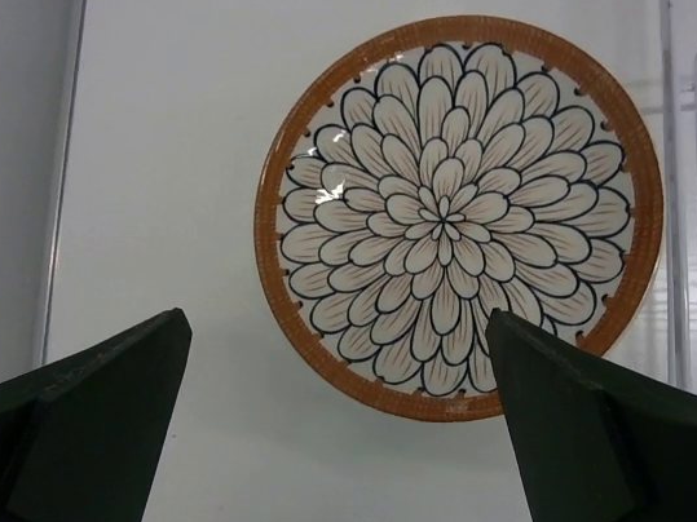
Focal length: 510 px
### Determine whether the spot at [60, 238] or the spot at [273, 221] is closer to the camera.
spot at [273, 221]

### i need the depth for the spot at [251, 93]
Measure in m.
0.344

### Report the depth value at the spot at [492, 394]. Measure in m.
0.242

